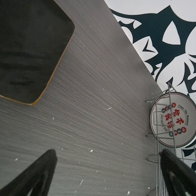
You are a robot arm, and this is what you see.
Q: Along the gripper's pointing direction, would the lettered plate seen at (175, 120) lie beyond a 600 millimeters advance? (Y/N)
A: N
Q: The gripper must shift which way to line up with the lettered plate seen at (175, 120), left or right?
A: right
